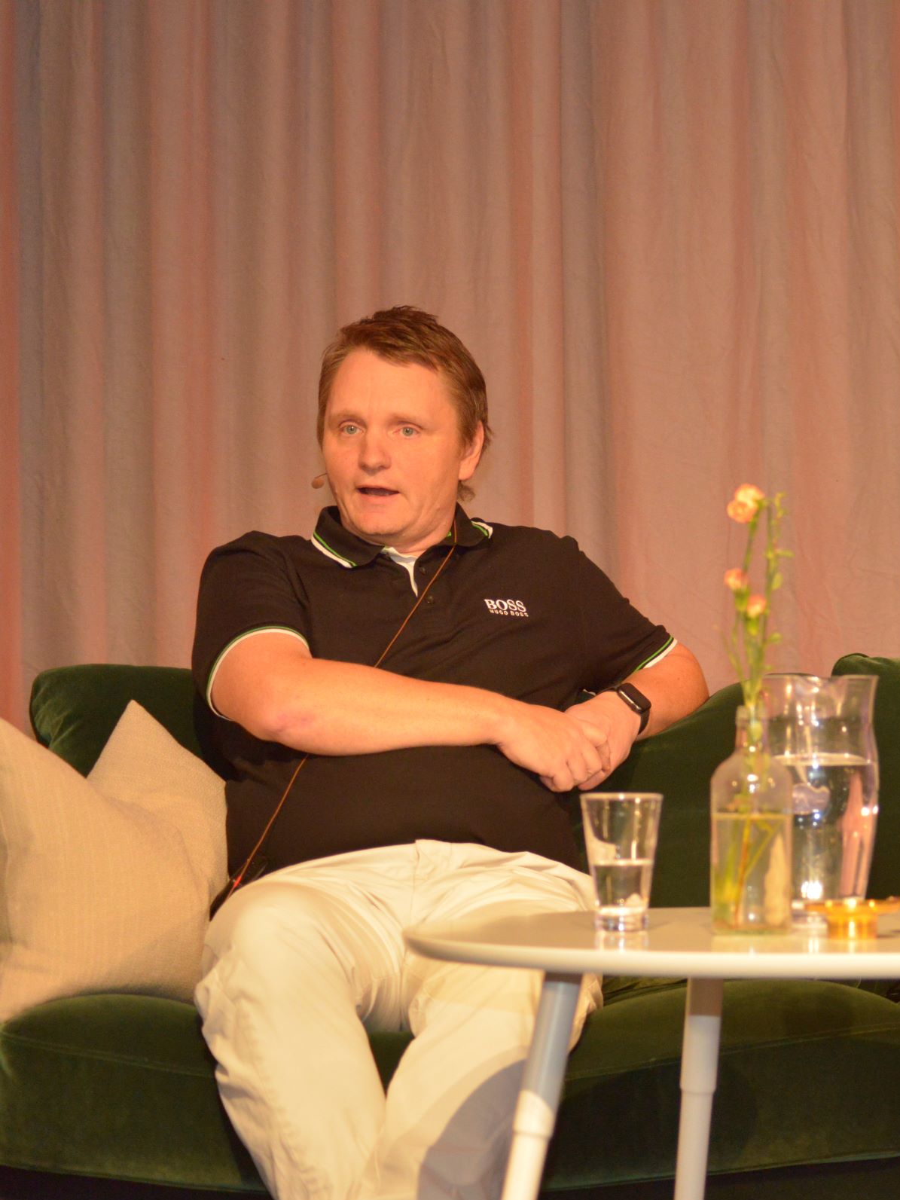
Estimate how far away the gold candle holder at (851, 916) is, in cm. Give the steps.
Edges: (809, 908), (899, 908)
Real size ~ 8.7 cm
Size in the image = 899 - 809 = 90 px
Focal length ~ 6590 px
Distance from the camera = focal length * real size / size in the image = 6590 * 8.7 / 90 = 637.0 cm
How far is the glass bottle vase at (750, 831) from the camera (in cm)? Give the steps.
Edges: (753, 705), (752, 931)
Real size ~ 21.5 cm
Size in the image = sqrt((753 - 752)**2 + (931 - 705)**2) = 226 px
Distance from the camera = focal length * real size / size in the image = 6590 * 21.5 / 226 = 626.9 cm
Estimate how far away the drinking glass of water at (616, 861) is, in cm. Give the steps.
Edges: (622, 792), (622, 931)
Real size ~ 13.3 cm
Size in the image = 931 - 792 = 139 px
Distance from the camera = focal length * real size / size in the image = 6590 * 13.3 / 139 = 630.6 cm
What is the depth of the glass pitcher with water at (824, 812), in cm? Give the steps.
Edges: (804, 674), (809, 923)
Real size ~ 23.9 cm
Size in the image = sqrt((809 - 804)**2 + (923 - 674)**2) = 249 px
Distance from the camera = focal length * real size / size in the image = 6590 * 23.9 / 249 = 632.5 cm
